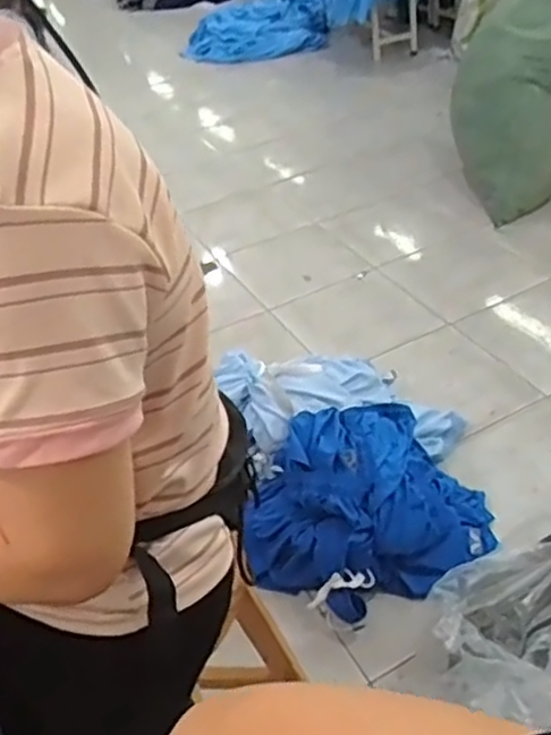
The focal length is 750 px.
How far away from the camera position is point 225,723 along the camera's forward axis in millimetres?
280

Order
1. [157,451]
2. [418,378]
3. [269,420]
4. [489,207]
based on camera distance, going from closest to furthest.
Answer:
[157,451] → [269,420] → [418,378] → [489,207]

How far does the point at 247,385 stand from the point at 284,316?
54.7cm

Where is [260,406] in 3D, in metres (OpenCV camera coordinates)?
(-0.034, 0.088, 1.723)

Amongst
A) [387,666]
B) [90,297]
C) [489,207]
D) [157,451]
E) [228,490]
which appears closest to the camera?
[90,297]

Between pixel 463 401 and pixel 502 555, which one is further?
pixel 463 401

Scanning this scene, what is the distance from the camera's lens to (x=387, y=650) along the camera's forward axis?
1.395 metres

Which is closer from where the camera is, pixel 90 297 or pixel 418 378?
pixel 90 297

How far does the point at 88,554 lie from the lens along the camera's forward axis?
19.49 inches

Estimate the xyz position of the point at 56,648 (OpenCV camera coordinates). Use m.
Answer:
(-0.178, 0.229, 0.623)

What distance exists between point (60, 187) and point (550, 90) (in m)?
2.405

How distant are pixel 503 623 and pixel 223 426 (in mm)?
903

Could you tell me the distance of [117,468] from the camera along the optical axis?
49.4 cm

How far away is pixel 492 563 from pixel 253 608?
60.6 centimetres

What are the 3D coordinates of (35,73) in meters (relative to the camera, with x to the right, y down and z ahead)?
(-0.139, -0.171, 0.443)

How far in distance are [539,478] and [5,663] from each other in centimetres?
137.4

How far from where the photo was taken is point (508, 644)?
1.315 meters

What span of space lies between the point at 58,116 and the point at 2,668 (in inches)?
16.80

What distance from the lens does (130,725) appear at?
61.8 centimetres

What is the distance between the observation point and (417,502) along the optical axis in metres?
1.494

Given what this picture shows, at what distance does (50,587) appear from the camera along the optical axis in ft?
1.602

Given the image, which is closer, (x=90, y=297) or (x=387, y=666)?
(x=90, y=297)

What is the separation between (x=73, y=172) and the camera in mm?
420
